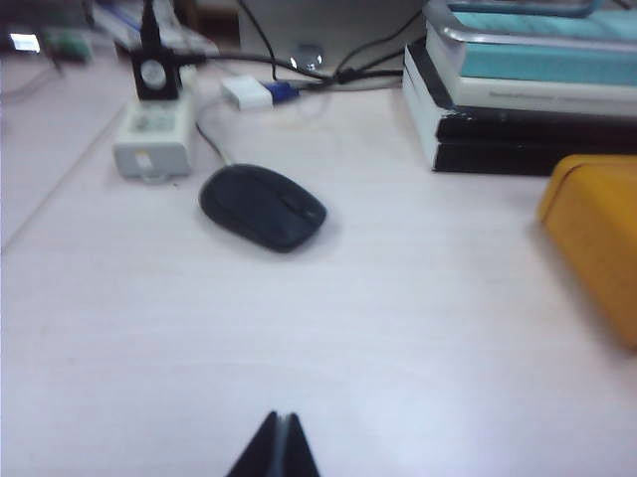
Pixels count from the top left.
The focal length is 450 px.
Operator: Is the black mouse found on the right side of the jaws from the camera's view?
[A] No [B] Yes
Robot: A
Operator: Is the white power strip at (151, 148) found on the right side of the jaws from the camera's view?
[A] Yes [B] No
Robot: B
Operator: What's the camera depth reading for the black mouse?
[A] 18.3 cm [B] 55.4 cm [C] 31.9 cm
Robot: C
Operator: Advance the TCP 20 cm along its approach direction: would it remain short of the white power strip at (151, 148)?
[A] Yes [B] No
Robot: A
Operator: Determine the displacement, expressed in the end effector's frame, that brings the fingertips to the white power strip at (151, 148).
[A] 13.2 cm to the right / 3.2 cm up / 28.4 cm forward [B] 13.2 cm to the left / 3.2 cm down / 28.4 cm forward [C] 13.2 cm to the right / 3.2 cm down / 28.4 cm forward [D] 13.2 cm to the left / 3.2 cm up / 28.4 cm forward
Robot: B
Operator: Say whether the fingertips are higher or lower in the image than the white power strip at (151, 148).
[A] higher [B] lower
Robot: B
